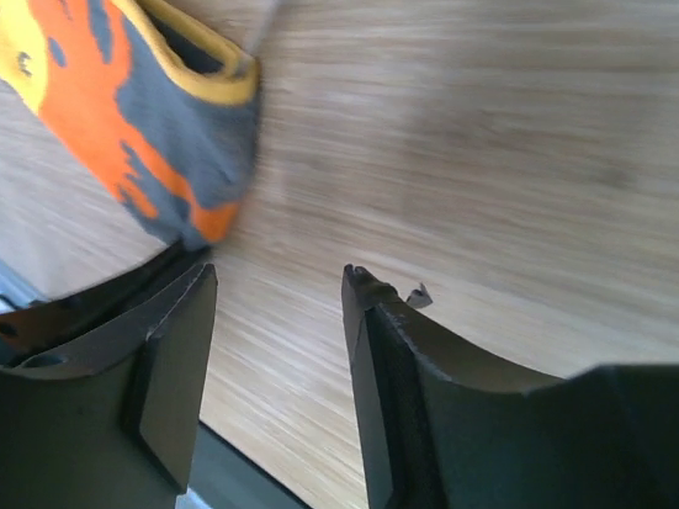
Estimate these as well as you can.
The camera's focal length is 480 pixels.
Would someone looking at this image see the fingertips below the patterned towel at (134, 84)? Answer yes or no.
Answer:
Yes.
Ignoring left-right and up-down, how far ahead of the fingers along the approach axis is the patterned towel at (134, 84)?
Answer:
Approximately 108 millimetres.
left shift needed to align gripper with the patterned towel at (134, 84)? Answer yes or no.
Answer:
Yes
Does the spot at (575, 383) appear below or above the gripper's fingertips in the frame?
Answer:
Below.
